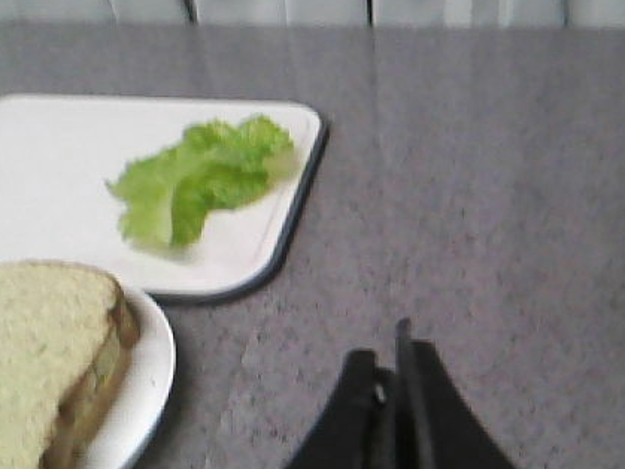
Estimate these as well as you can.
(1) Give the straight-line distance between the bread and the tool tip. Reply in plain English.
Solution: Measured at the fingertips, my distance to the bread is 30.8 cm.
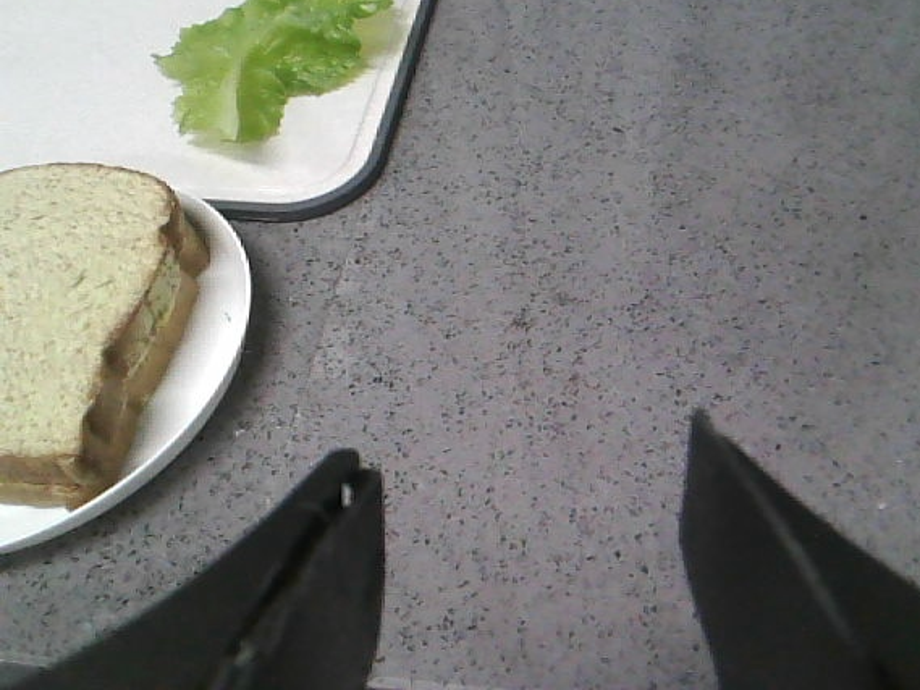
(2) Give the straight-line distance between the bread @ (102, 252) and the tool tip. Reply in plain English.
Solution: Measured at the fingertips, my distance to the bread is 26.6 cm.
